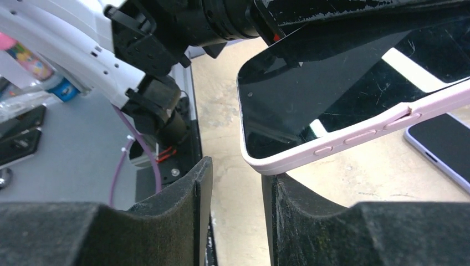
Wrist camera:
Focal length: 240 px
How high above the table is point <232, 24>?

10.3 in

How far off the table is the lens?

14.1 in

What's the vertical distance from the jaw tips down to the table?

9.1 in

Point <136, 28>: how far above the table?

10.2 in

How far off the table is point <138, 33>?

10.1 in

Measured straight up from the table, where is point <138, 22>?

10.3 in

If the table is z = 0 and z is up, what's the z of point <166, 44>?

9.6 in

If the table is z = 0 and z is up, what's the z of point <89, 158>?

0.0 in

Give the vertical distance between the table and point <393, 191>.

0.0 in

